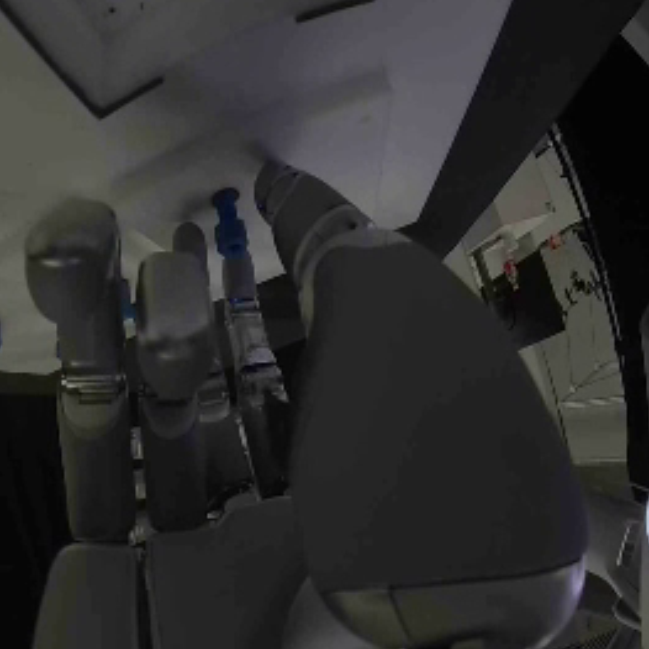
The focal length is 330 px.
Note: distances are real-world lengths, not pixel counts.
The estimated distance from pixel (x=551, y=388) to pixel (x=85, y=166) is 474.9 cm.
The camera's distance to the small blue peg @ (x=233, y=233) comes out to 12.7 cm.
The photo places pixel (x=85, y=166) at a depth of 8.9 cm.
Looking through the camera, pixel (x=287, y=50) is about 8.4 cm away.
The camera is separated from pixel (x=423, y=72) by 11.2 cm.
